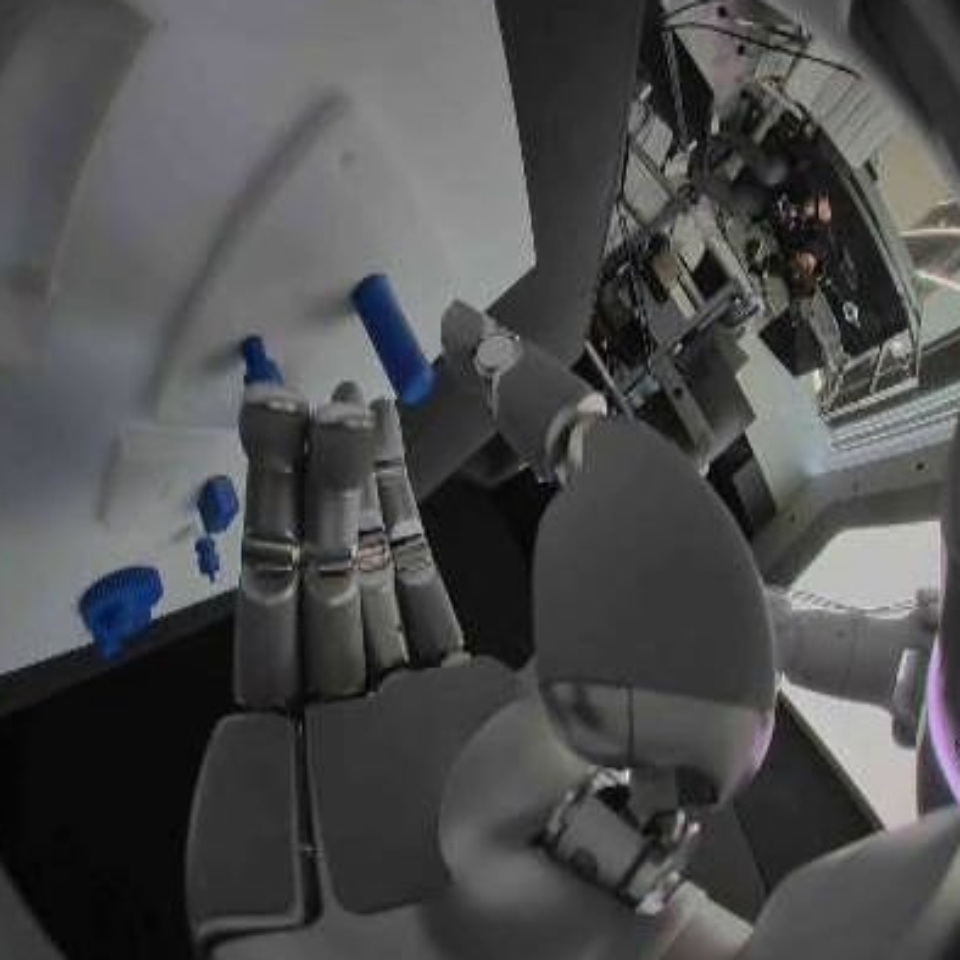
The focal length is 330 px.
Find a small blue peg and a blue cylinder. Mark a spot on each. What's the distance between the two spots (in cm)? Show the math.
Small blue peg: at (257, 359), depth ≈ 9.4 cm
Blue cylinder: at (393, 337), depth ≈ 11.3 cm
Difference across the image ≈ 4.5 cm
Depth difference = 11.3 - 9.4 = 1.9 cm
Straight-line distance = √(difference across the image² + depth difference²) = √(4.5² + 1.9²) = 4.9 cm
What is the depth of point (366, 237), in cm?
10.2
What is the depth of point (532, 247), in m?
0.182
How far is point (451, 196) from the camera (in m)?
0.113
